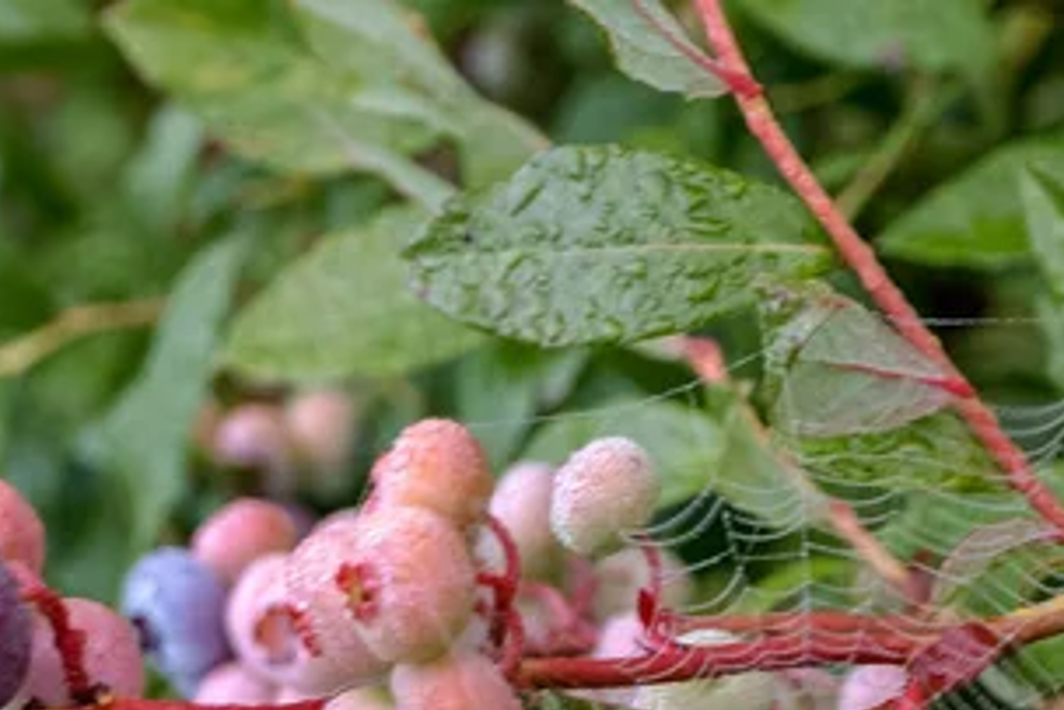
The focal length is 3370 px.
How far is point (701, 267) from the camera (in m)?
0.241
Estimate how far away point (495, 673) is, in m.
0.212
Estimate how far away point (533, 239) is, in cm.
24.4
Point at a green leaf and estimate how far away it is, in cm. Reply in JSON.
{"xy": [610, 246], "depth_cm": 24.3}
